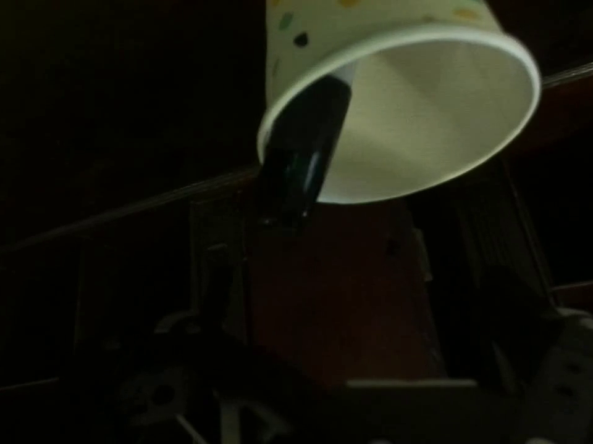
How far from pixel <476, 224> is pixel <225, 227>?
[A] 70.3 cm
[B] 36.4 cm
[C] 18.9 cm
C
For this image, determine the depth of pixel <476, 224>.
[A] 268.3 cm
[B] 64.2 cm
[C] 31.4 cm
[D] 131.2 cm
C
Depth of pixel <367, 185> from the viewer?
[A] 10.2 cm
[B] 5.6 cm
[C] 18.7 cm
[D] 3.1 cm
C
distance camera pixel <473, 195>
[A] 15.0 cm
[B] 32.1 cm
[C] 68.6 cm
B
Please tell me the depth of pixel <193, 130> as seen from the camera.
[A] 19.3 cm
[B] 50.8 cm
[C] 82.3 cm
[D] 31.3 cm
D
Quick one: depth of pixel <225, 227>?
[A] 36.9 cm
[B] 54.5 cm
A
